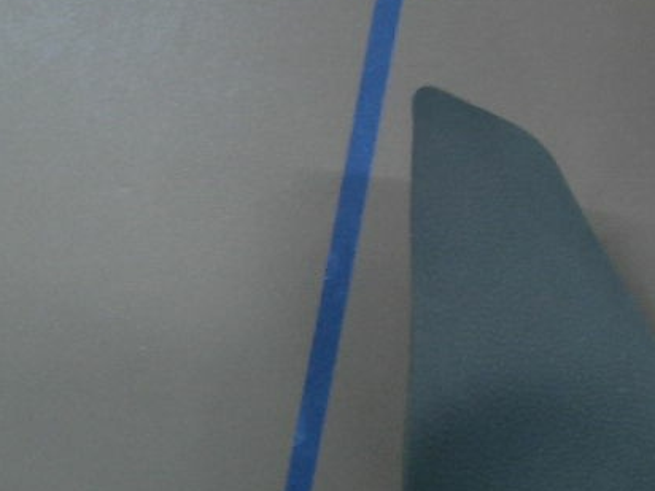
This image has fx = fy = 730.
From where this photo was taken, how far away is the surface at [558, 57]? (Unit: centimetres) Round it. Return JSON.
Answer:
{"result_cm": 25}
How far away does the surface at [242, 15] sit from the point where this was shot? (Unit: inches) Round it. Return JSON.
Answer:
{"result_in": 11}
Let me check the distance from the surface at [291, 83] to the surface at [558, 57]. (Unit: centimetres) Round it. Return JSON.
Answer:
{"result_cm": 10}
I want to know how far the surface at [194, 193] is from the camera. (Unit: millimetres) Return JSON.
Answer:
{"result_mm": 282}
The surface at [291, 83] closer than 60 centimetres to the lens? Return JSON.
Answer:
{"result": true}
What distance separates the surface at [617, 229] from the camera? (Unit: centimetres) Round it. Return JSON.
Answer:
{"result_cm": 25}
